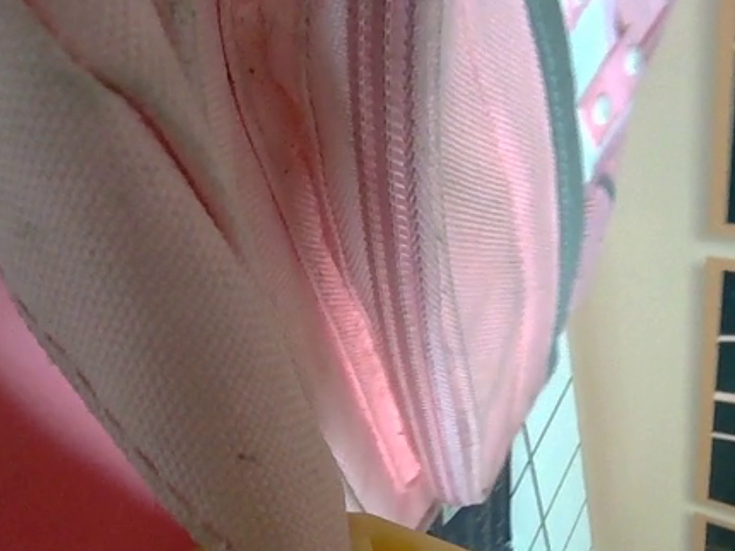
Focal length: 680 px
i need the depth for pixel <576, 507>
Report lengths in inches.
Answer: About 28.7 inches.
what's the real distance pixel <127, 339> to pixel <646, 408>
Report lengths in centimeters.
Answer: About 67.9 centimeters.
